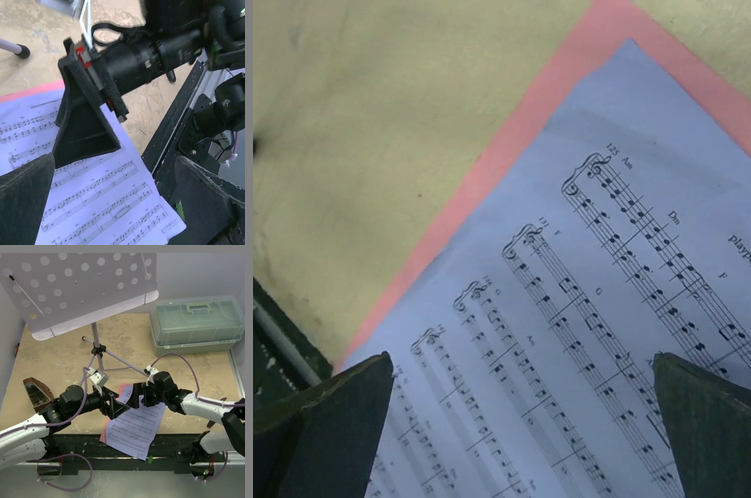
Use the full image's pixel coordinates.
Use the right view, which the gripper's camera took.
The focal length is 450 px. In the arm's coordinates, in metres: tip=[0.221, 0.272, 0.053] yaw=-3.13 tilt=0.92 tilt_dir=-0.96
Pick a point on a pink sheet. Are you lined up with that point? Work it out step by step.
Pink sheet: pixel (746, 135)
Where the gripper would land if it went straight down: (589, 341)
Offset right in the image ~ 0.060 m
Offset up in the image ~ 0.074 m
Image right, in the arm's axes = (cos(yaw), sin(yaw)) = (cos(-3.13), sin(-3.13)) = (-1.000, -0.012)
Image up, in the arm's axes = (-sin(yaw), cos(yaw)) = (0.012, -1.000)
Move = offset right * image right + offset up * image up = 0.060 * (-1.000, -0.012) + 0.074 * (0.012, -1.000) = (-0.059, -0.075) m
Target = tip + move = (0.221, 0.272) + (-0.059, -0.075) = (0.162, 0.197) m
Length of the move = sqrt((-0.059)**2 + (-0.075)**2) = 0.095 m
Lined up (within 0.02 m)? 0.095 >= 0.02, so no
